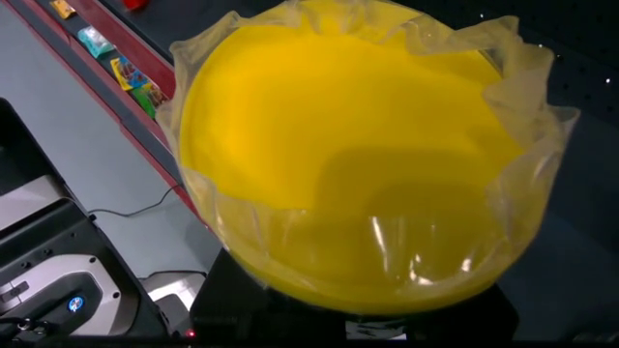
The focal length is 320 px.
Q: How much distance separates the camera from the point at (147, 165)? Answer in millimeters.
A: 1320 mm
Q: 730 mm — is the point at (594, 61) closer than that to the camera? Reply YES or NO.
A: YES
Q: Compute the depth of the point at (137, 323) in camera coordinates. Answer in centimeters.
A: 39.8 cm
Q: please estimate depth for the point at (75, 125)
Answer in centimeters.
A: 140.0 cm
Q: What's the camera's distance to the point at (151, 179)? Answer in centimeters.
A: 129.8 cm
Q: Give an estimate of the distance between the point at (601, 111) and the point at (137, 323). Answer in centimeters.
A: 59.8 cm
